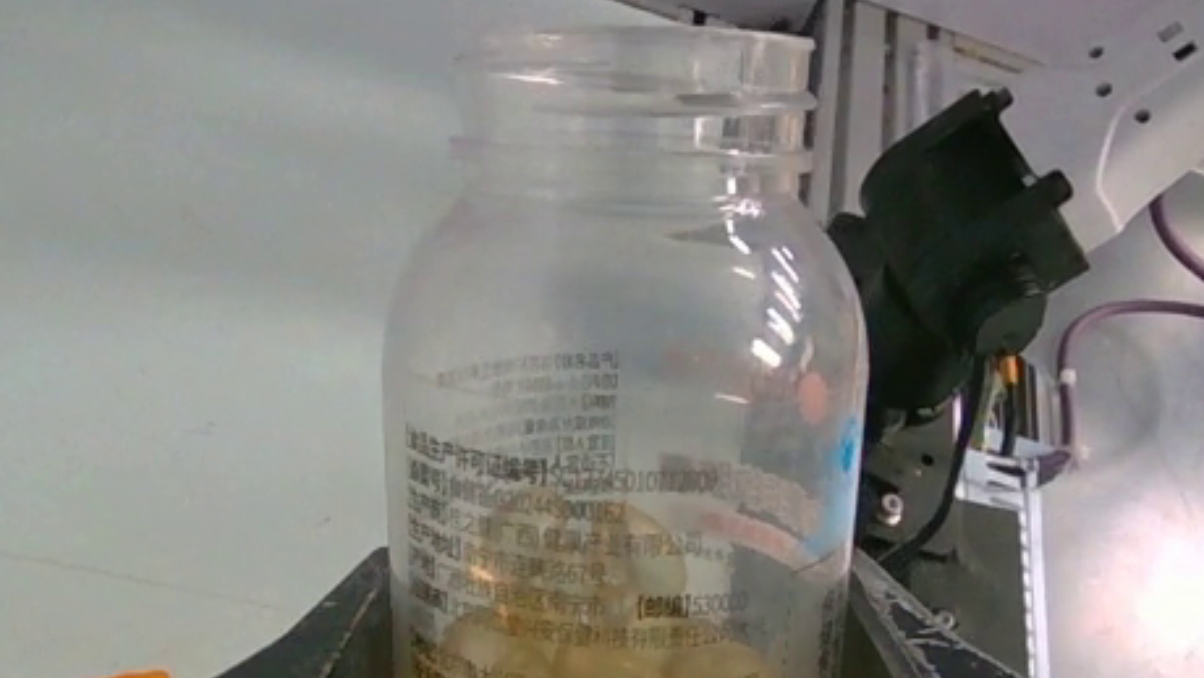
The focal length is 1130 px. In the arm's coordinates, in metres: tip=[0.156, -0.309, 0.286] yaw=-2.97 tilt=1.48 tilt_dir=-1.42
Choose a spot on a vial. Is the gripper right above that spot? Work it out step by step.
Vial: pixel (624, 357)
Going straight down, the gripper lands at: (631, 574)
Offset right in the image: about -0.015 m
Offset up in the image: about -0.009 m, after correcting for the viewing angle (in raw pixels, the point is above the landing spot)
Image right, in the arm's axes = (cos(yaw), sin(yaw)) = (cos(-2.97), sin(-2.97)) = (-0.985, -0.171)
Image up, in the arm's axes = (-sin(yaw), cos(yaw)) = (0.171, -0.985)
Move = offset right * image right + offset up * image up = -0.015 * (-0.985, -0.171) + (-0.009) * (0.171, -0.985) = (0.013, 0.011) m
Target = tip + move = (0.156, -0.309) + (0.013, 0.011) = (0.169, -0.298) m
Distance to move = sqrt(0.013^2 + 0.011^2) = 0.017 m
Lined up (within 0.02 m)? 0.017 < 0.02, so yes
